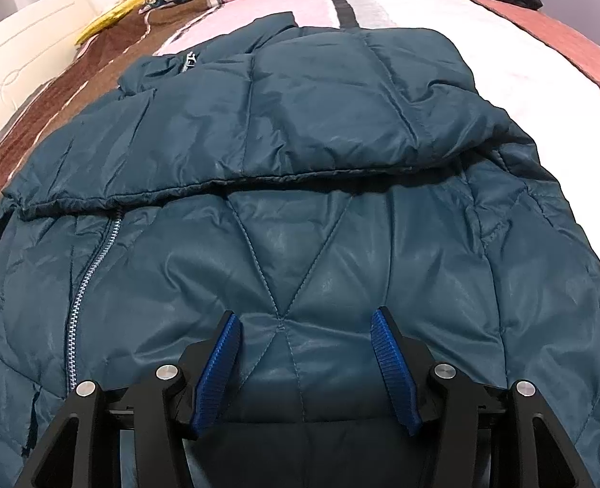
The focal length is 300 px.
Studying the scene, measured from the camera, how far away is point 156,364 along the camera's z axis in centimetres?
11.0

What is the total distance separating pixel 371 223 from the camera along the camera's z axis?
0.135 metres

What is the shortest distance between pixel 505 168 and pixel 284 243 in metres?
0.136

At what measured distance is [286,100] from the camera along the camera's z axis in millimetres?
157

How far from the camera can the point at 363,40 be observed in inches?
7.54

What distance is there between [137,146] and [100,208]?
0.051 metres

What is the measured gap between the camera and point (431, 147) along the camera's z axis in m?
0.129

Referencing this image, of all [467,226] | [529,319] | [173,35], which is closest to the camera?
[529,319]

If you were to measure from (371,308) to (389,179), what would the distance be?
7.0 centimetres

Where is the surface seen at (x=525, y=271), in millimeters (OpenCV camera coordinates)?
(104, 12, 107)

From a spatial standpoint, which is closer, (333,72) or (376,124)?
(376,124)

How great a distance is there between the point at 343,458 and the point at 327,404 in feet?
0.071

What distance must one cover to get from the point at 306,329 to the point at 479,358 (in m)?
0.073

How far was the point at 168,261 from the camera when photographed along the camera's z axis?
13.9cm

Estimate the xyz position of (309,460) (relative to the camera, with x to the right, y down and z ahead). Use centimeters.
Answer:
(0.3, 7.6, 8.3)

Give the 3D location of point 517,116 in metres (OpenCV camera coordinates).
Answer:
(0.169, -0.102, 0.169)

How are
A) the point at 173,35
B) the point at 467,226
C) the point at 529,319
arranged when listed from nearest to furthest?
the point at 529,319, the point at 467,226, the point at 173,35

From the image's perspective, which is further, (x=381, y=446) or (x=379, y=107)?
(x=379, y=107)

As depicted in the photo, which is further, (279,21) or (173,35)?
(173,35)

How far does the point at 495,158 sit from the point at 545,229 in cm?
5.4

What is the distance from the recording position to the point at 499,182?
0.447ft

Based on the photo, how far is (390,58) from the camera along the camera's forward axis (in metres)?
0.169

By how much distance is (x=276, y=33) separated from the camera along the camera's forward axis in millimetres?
283
